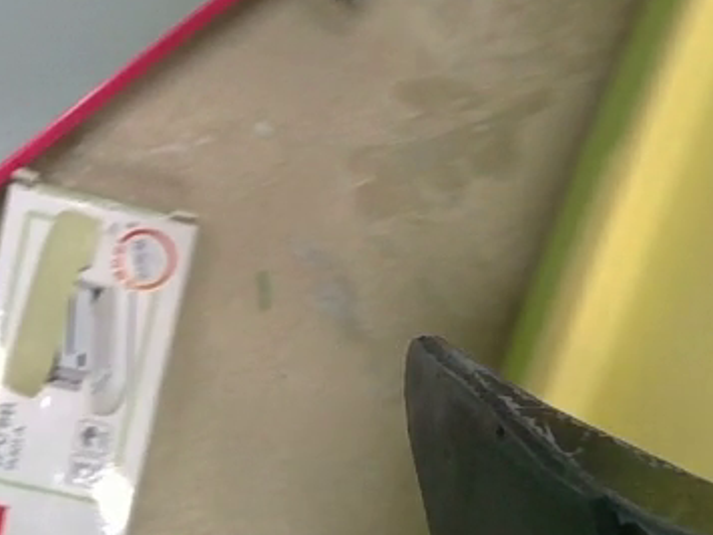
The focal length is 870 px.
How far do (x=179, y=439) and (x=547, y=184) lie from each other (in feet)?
0.489

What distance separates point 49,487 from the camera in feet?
0.793

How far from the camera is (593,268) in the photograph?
0.715ft

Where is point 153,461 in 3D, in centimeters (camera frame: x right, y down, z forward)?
(-6.8, 6.4, 28.3)

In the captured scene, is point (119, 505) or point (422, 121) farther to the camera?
point (422, 121)

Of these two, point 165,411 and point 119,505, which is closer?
point 119,505

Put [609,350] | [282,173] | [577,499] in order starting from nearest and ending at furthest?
[577,499] < [609,350] < [282,173]

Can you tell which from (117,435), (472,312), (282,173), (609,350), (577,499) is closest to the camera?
(577,499)

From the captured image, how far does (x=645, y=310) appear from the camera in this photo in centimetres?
21.4

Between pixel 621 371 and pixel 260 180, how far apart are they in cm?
12.4

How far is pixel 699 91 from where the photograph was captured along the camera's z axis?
0.708 ft

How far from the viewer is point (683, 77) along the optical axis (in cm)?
21.5

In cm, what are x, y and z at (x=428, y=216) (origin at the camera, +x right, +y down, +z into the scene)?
(2.3, -1.7, 29.3)

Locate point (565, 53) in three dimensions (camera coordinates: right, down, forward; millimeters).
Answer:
(68, -72, 297)

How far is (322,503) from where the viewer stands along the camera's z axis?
0.298m

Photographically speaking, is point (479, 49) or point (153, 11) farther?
point (479, 49)

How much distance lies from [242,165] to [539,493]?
20.0cm

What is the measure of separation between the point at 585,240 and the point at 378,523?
0.133m

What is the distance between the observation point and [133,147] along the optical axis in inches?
10.58

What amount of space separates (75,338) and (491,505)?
0.160 meters

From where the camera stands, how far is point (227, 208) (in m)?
0.278

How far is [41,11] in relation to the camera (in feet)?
0.678

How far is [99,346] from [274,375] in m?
0.068
